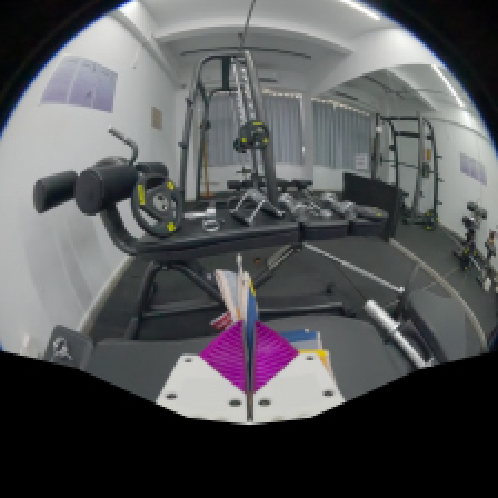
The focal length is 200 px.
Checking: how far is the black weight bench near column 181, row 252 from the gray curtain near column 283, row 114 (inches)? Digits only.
183.9
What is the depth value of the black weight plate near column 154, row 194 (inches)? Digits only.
26.4
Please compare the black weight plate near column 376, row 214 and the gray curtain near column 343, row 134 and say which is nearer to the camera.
black weight plate
